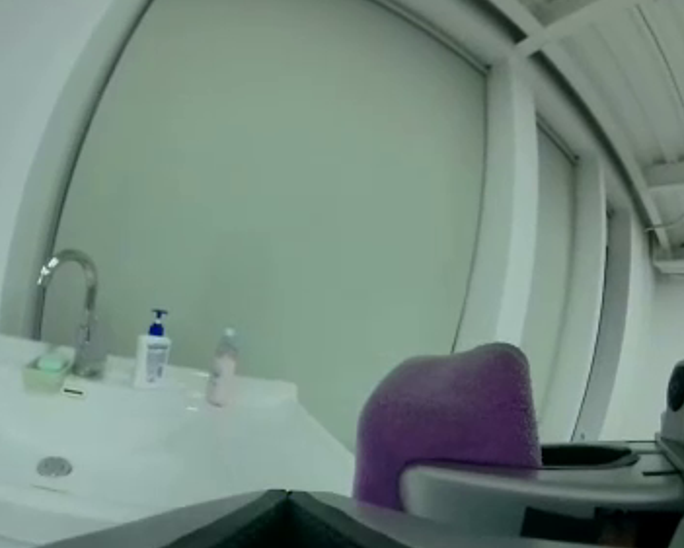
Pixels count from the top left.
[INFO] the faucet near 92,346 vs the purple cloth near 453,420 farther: faucet
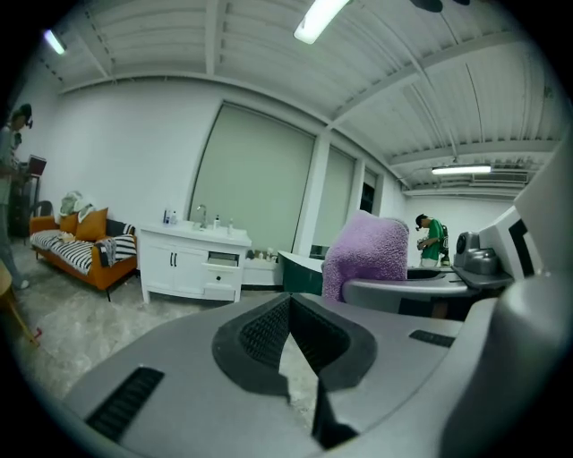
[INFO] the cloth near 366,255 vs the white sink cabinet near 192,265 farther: white sink cabinet
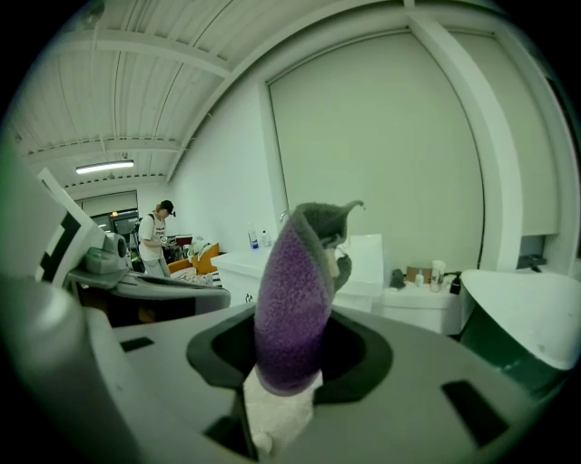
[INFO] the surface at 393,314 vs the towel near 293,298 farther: surface at 393,314
